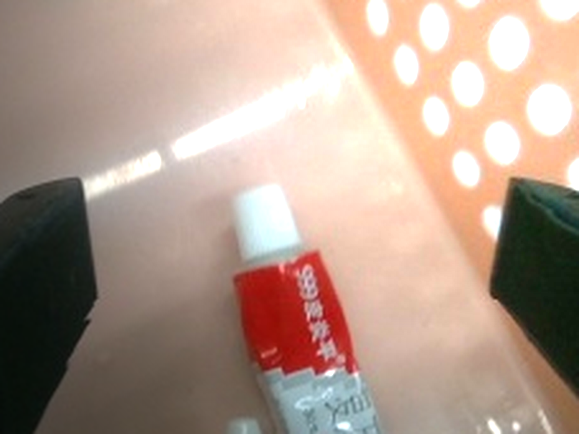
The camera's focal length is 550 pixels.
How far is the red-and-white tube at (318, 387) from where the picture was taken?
I'd estimate 12.1 centimetres.
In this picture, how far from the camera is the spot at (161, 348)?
Its depth is about 13.4 centimetres.
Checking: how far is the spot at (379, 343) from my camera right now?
It's about 14.3 centimetres away.
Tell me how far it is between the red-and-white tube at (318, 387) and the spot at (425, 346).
I get 3.8 centimetres.
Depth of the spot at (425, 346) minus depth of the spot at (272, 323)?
It's 2.3 centimetres farther away.
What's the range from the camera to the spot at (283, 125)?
15.4 centimetres.
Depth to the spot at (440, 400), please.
The spot at (440, 400) sits about 14.2 centimetres away.
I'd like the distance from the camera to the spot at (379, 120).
It's roughly 15.8 centimetres from the lens.
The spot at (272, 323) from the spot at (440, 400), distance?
~5.3 centimetres
